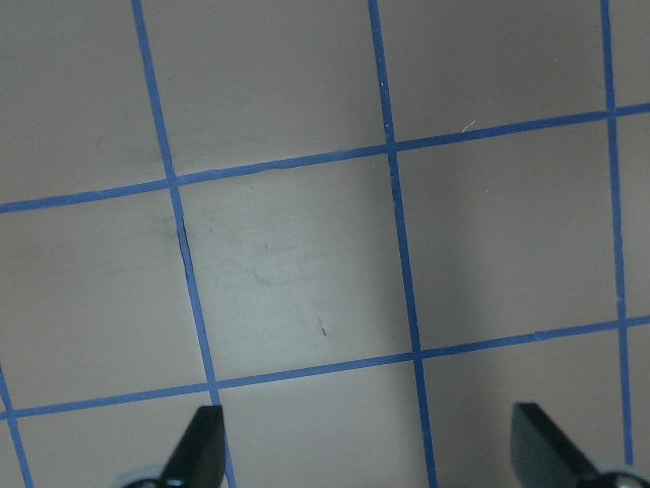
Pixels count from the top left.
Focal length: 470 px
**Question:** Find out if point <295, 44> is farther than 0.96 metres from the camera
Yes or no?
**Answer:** no

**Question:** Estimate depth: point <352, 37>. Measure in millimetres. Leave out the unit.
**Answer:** 491

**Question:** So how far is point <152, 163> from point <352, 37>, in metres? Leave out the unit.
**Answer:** 0.251

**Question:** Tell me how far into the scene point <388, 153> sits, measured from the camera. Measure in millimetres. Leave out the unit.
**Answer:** 510

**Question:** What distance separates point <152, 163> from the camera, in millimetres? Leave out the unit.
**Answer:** 507

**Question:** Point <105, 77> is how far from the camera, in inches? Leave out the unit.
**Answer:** 19.4

